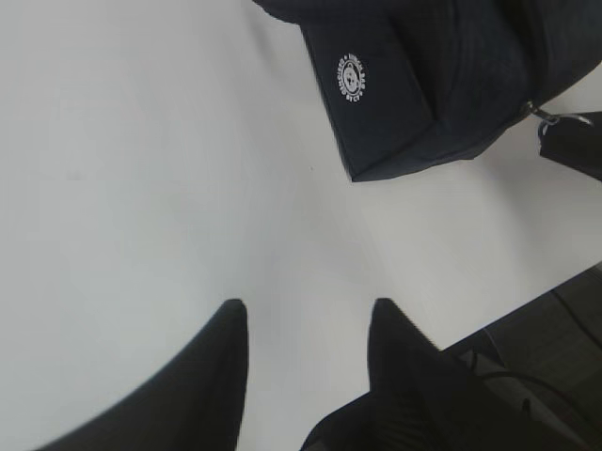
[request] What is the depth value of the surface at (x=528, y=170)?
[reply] 0.439 metres
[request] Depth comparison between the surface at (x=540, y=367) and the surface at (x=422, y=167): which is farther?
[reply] the surface at (x=540, y=367)
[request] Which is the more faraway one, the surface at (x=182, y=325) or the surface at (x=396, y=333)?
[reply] the surface at (x=182, y=325)
